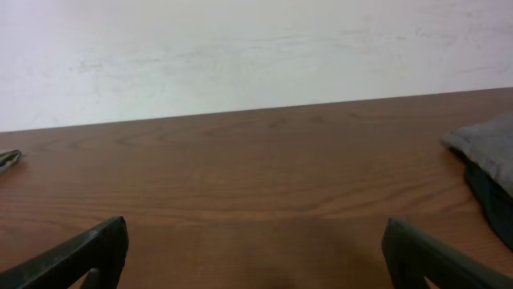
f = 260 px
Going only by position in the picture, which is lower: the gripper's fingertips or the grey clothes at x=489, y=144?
The gripper's fingertips
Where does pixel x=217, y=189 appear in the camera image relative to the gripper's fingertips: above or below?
Above
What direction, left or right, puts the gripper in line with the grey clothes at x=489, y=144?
right
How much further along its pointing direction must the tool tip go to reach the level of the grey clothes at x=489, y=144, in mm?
240
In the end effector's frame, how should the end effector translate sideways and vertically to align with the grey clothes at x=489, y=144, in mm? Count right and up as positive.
(309, -72)
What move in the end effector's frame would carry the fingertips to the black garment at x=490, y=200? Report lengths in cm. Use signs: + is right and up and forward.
(26.6, -10.8, 16.9)
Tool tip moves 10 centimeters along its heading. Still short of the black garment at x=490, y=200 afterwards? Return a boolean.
True
